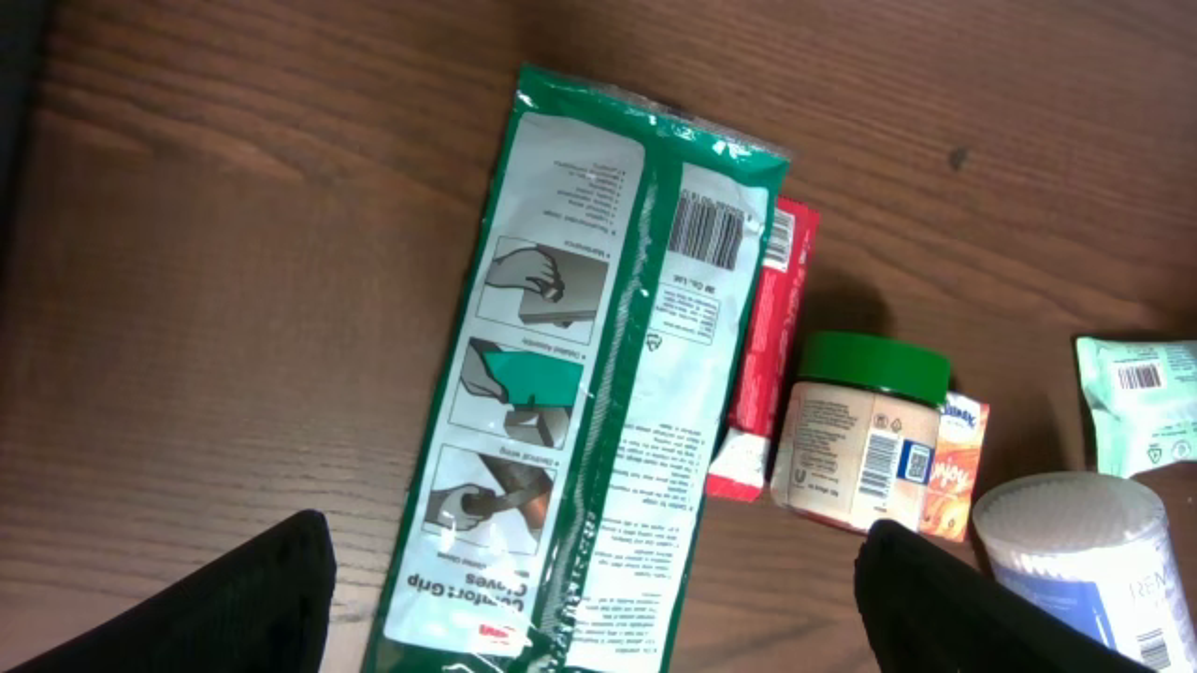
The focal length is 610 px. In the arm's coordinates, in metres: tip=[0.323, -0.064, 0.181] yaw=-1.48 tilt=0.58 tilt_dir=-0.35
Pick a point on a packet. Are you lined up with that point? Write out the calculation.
Packet: pixel (554, 507)
Going straight down, the gripper lands at: (491, 439)
Gap right in the picture ≈ 0.027 m
Gap up in the picture ≈ -0.030 m
Picture right, in the arm's axes = (cos(yaw), sin(yaw)) = (cos(-1.48), sin(-1.48)) = (0.091, -0.996)
Picture up, in the arm's axes = (-sin(yaw), cos(yaw)) = (0.996, 0.091)
Move = gap right · picture right + gap up · picture up = 0.027 · (0.091, -0.996) + (-0.030) · (0.996, 0.091) = (-0.027, -0.030) m
New position = tip + move = (0.323, -0.064) + (-0.027, -0.030) = (0.296, -0.094) m
Length of the move = √((-0.027)² + (-0.030)²) = 0.040 m
Lined up (within 0.02 m)? 0.040 ≥ 0.02, so no
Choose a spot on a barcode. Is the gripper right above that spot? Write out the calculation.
Barcode: pixel (707, 223)
Going straight down, the gripper lands at: (491, 439)
Gap right in the picture ≈ 0.100 m
Gap up in the picture ≈ 0.101 m
Picture right, in the arm's axes = (cos(yaw), sin(yaw)) = (cos(-1.48), sin(-1.48)) = (0.091, -0.996)
Picture up, in the arm's axes = (-sin(yaw), cos(yaw)) = (0.996, 0.091)
Move = gap right · picture right + gap up · picture up = 0.100 · (0.091, -0.996) + 0.101 · (0.996, 0.091) = (0.110, -0.090) m
New position = tip + move = (0.323, -0.064) + (0.110, -0.090) = (0.433, -0.154) m
Length of the move = √(0.110² + (-0.090)²) = 0.142 m
Lined up (within 0.02 m)? 0.142 ≥ 0.02, so no
